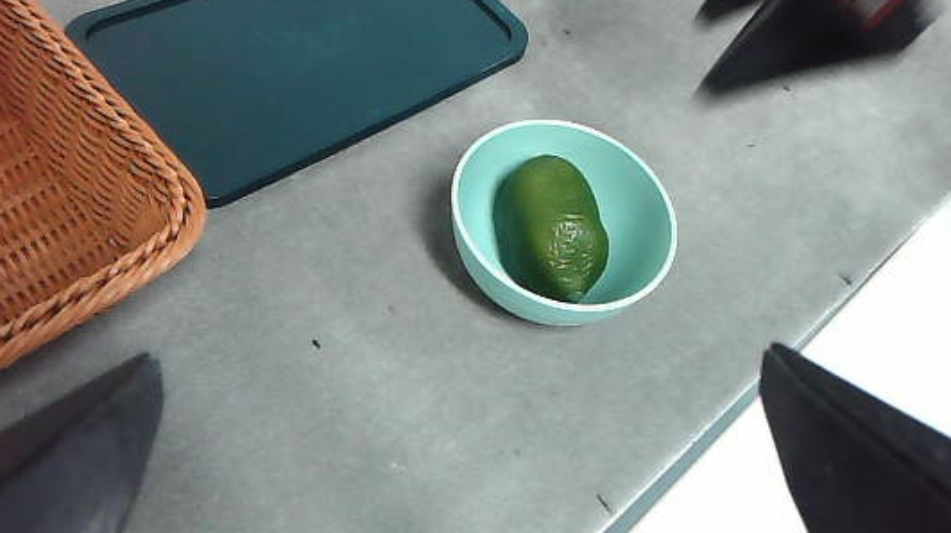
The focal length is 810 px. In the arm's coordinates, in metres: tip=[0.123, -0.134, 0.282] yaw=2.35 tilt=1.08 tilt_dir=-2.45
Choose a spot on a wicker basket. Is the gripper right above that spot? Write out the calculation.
Wicker basket: at (67, 206)
Going straight down, the gripper lands: below the image
Offset right in the image ≈ -0.168 m
Offset up in the image ≈ 0.201 m
Image right, in the arm's axes = (cos(yaw), sin(yaw)) = (cos(2.35), sin(2.35)) = (-0.703, 0.711)
Image up, in the arm's axes = (-sin(yaw), cos(yaw)) = (-0.711, -0.703)
Move = offset right · image right + offset up · image up = -0.168 · (-0.703, 0.711) + 0.201 · (-0.711, -0.703) = (-0.025, -0.261) m
Goal = tip + move = (0.123, -0.134) + (-0.025, -0.261) = (0.098, -0.395) m
Length of the move = √((-0.025)² + (-0.261)²) = 0.262 m
Lined up (within 0.02 m)? 0.262 ≥ 0.02, so no
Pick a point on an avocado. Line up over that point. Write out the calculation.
Avocado: at (548, 224)
Going straight down, the gripper lands: below the image
Offset right in the image ≈ 0.077 m
Offset up in the image ≈ 0.201 m
Image right, in the arm's axes = (cos(yaw), sin(yaw)) = (cos(2.35), sin(2.35)) = (-0.703, 0.711)
Image up, in the arm's axes = (-sin(yaw), cos(yaw)) = (-0.711, -0.703)
Move = offset right · image right + offset up · image up = 0.077 · (-0.703, 0.711) + 0.201 · (-0.711, -0.703) = (-0.197, -0.087) m
Goal = tip + move = (0.123, -0.134) + (-0.197, -0.087) = (-0.074, -0.221) m
Length of the move = √((-0.197)² + (-0.087)²) = 0.215 m
Lined up to begin with (within 0.02 m)? 0.215 ≥ 0.02, so no
